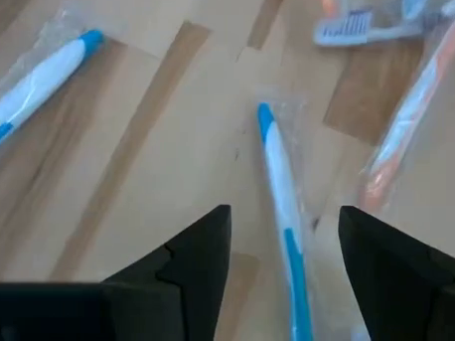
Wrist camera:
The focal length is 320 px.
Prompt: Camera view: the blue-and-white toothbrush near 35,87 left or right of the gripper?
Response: left

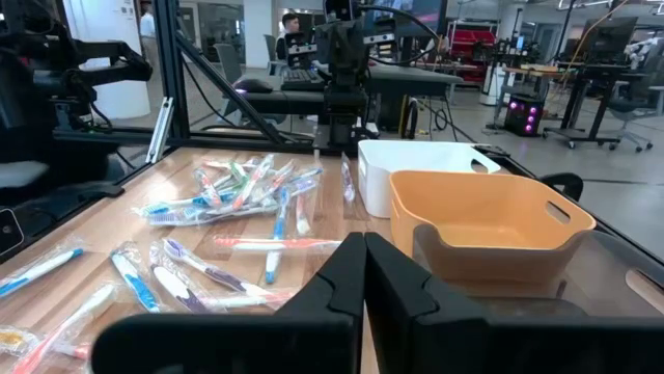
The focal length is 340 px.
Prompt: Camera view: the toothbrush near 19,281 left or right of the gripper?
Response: left

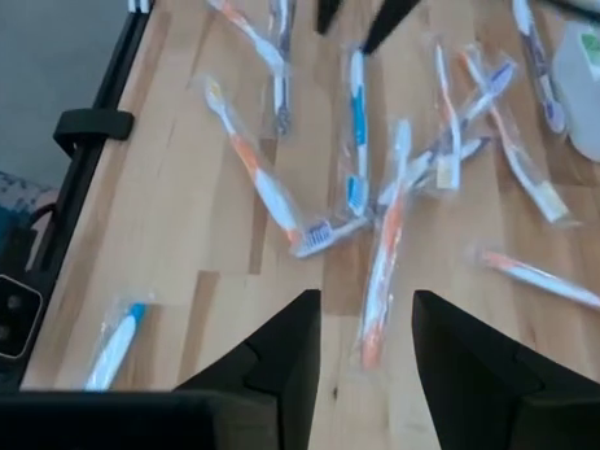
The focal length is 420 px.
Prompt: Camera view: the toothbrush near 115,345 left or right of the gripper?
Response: left

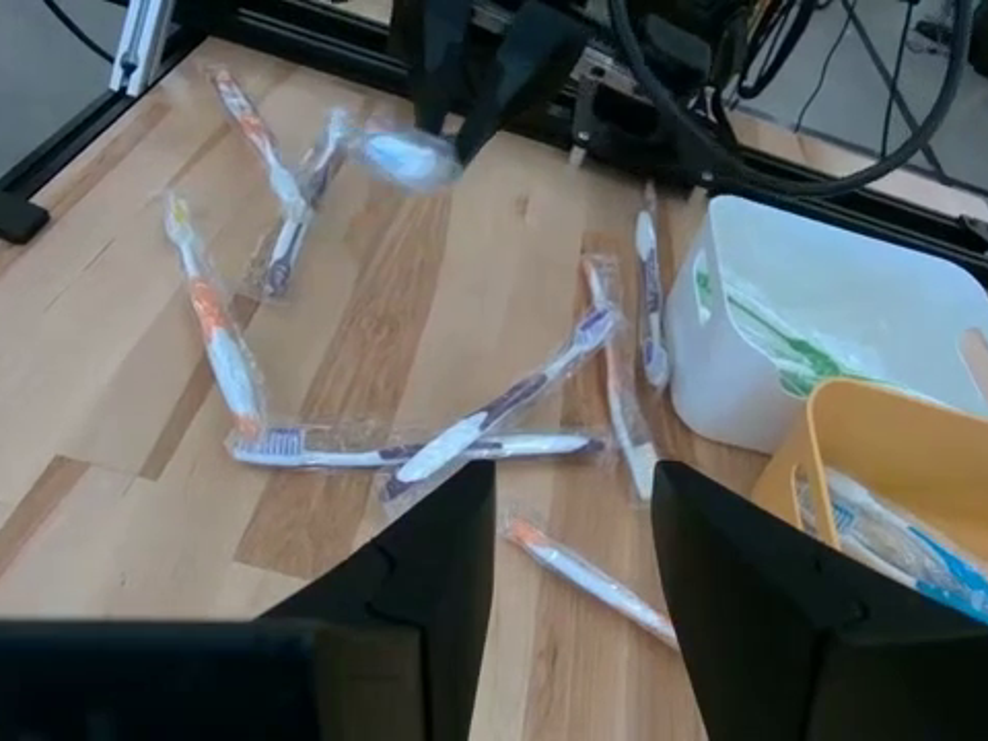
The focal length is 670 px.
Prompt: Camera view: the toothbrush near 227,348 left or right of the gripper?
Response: left

